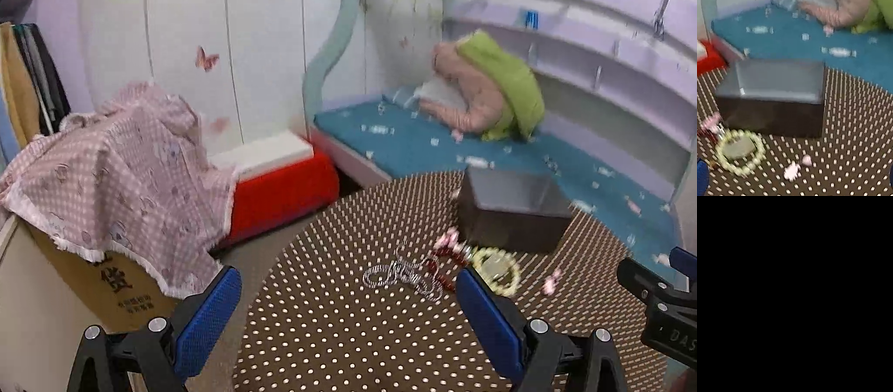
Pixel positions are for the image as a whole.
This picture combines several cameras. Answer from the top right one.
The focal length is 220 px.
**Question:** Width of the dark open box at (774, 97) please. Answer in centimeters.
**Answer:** 14.0 cm.

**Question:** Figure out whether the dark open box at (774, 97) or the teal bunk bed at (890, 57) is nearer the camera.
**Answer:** The dark open box.

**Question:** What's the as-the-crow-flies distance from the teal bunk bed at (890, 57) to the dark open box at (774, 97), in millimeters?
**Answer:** 933 mm.

